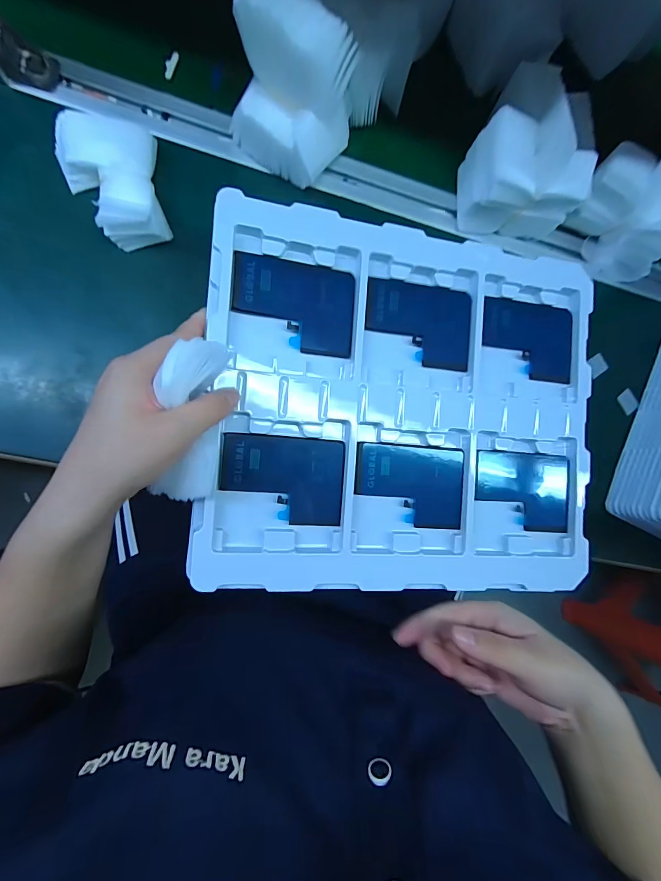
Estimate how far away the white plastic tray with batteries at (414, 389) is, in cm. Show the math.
Edge pixels: (216, 384), (590, 384)
Actual size ≈ 29.5 cm
Size in the image = 590 − 216 = 374 px
Focal length ≈ 370 px
Distance = focal length × actual size / size in the image = 370 × 29.5 / 374 = 29.2 cm
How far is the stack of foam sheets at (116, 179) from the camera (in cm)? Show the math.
Edge pixels: (123, 120), (124, 251)
Actual size ≈ 10.9 cm
Size in the image = √((124 − 123)² + (251 − 120)²) = 131 px
Distance = focal length × actual size / size in the image = 370 × 10.9 / 131 = 30.8 cm
